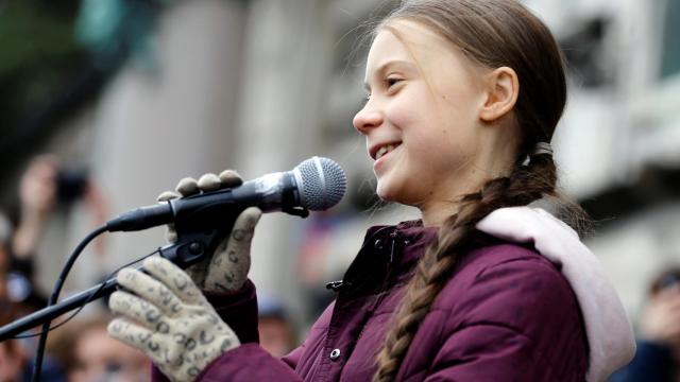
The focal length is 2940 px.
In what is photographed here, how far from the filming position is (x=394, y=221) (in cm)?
920

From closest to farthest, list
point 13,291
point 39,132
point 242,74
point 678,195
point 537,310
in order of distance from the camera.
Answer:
point 537,310 < point 13,291 < point 678,195 < point 242,74 < point 39,132

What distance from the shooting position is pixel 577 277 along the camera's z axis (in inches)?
197

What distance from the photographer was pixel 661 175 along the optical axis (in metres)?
18.2

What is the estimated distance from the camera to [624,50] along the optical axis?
18.5 meters

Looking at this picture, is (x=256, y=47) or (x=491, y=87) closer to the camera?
(x=491, y=87)

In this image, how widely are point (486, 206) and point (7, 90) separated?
47138 mm

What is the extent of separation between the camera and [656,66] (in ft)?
59.6

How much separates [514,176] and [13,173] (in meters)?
44.7

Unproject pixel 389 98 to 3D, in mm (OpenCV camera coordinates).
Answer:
(93, -175, 5535)

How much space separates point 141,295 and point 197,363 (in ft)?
0.48

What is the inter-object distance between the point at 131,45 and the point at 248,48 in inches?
109

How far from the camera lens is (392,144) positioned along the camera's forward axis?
548 centimetres

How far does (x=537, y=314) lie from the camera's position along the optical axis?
4.81 m

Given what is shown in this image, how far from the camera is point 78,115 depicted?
4647 centimetres

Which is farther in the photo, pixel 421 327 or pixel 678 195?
pixel 678 195

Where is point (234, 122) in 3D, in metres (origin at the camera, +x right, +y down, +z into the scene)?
(-1.21, -0.79, 33.75)

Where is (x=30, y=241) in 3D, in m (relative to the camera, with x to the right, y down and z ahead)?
(-1.41, 0.23, 13.41)

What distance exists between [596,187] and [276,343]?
778cm

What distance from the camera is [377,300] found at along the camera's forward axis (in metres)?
5.37

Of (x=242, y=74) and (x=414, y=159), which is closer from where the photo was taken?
(x=414, y=159)

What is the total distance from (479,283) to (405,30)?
2.72ft

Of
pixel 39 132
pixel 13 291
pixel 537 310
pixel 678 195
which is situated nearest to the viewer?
pixel 537 310
